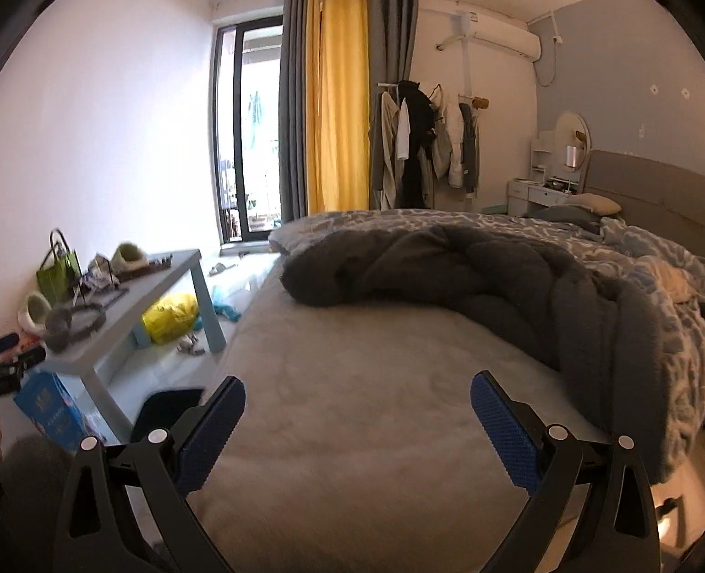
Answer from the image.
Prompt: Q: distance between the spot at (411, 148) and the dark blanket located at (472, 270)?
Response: 151.0 centimetres

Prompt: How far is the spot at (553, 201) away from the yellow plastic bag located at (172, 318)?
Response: 254.5 centimetres

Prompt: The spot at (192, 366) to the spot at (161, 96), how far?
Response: 163.6 centimetres

